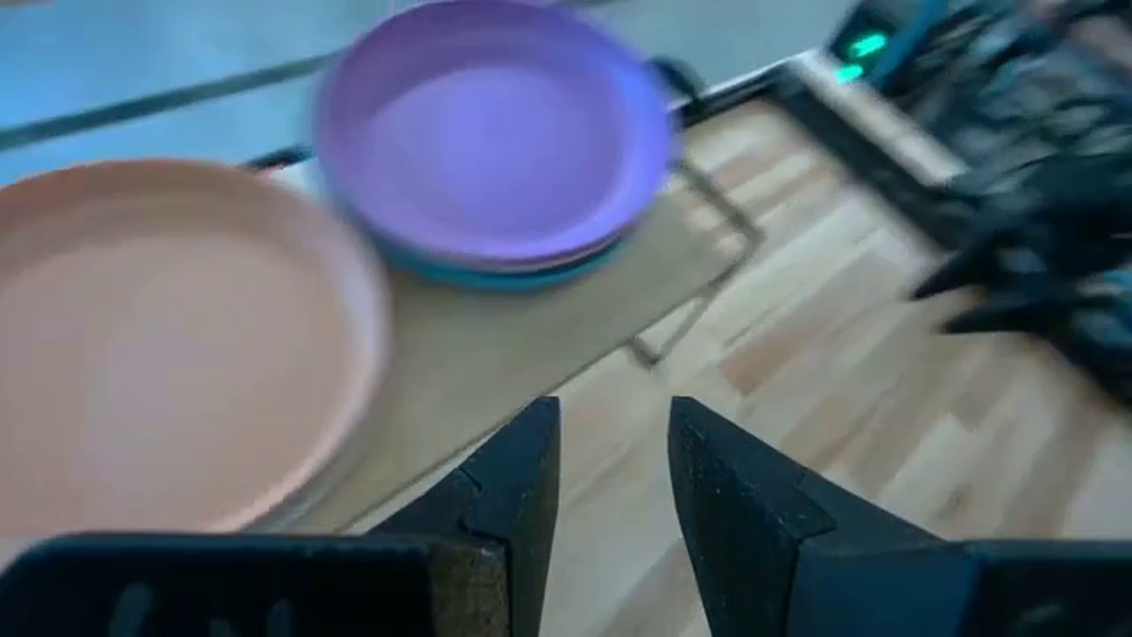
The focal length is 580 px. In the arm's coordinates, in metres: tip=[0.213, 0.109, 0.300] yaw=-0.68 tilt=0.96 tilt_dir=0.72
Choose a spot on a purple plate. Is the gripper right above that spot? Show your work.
Purple plate: pixel (492, 130)
Going straight down, the gripper lands at: (472, 620)
Gap right in the image ≈ -0.029 m, ignoring height (the point only appears right of the landing spot because of the viewpoint)
Gap up in the image ≈ 0.233 m
Image right, in the arm's axes = (cos(yaw), sin(yaw)) = (cos(-0.68), sin(-0.68)) = (0.778, -0.629)
Image up, in the arm's axes = (-sin(yaw), cos(yaw)) = (0.629, 0.778)
Move = gap right * image right + gap up * image up = -0.029 * (0.778, -0.629) + 0.233 * (0.629, 0.778) = (0.124, 0.200) m
New position = tip + move = (0.213, 0.109) + (0.124, 0.200) = (0.337, 0.309) m
Distance to move = sqrt(0.124^2 + 0.200^2) = 0.235 m
Lined up (within 0.02 m)? 0.235 >= 0.02, so no
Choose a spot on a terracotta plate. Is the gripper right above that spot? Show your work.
Terracotta plate: pixel (195, 291)
Going straight down, the gripper lands at: (472, 620)
Gap right in the image ≈ -0.161 m
Gap up in the image ≈ 0.122 m
Image right, in the arm's axes = (cos(yaw), sin(yaw)) = (cos(-0.68), sin(-0.68)) = (0.778, -0.629)
Image up, in the arm's axes = (-sin(yaw), cos(yaw)) = (0.629, 0.778)
Move = gap right * image right + gap up * image up = -0.161 * (0.778, -0.629) + 0.122 * (0.629, 0.778) = (-0.049, 0.196) m
New position = tip + move = (0.213, 0.109) + (-0.049, 0.196) = (0.164, 0.305) m
Distance to move = sqrt((-0.049)^2 + 0.196^2) = 0.202 m
Lined up (within 0.02 m)? 0.202 >= 0.02, so no
